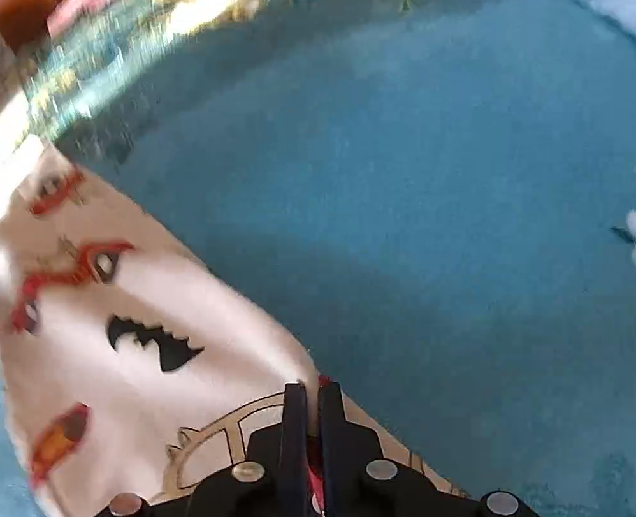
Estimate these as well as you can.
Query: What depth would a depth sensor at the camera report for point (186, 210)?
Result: 20 centimetres
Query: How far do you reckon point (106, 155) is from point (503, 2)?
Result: 33 centimetres
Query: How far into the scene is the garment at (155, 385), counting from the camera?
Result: 13 centimetres
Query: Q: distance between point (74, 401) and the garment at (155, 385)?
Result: 5 centimetres
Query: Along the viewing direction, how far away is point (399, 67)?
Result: 22 centimetres
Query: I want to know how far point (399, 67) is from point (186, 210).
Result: 15 centimetres
